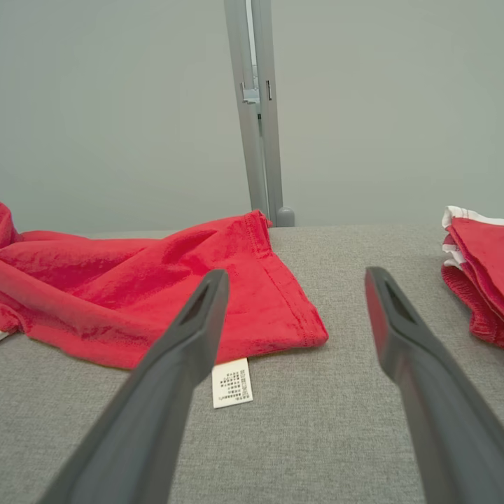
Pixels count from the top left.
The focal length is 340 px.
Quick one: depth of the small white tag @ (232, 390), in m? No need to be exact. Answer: 0.23
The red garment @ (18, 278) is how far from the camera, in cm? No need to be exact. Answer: 27
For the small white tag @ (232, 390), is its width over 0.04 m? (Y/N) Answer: N
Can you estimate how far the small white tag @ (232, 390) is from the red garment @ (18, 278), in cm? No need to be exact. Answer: 20
